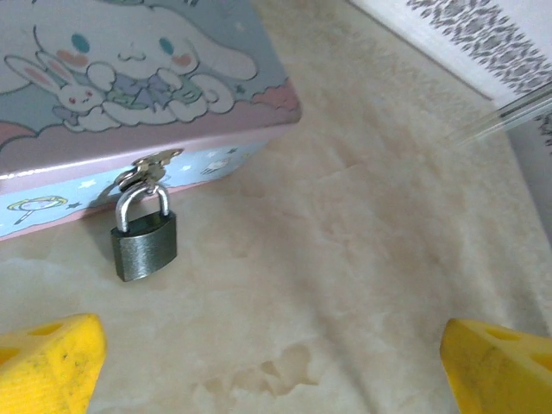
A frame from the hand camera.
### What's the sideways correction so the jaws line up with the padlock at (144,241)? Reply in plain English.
6.1 cm to the left, roughly.

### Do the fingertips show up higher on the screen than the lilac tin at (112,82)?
No.

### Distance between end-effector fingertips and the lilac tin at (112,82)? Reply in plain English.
10.6 cm in a straight line.

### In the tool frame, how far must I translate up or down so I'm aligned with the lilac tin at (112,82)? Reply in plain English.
Shift 6.0 cm up.

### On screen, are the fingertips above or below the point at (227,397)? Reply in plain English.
The fingertips appear above the point at (227,397) in the picture.

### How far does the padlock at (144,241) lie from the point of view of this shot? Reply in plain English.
16.0 cm, roughly.

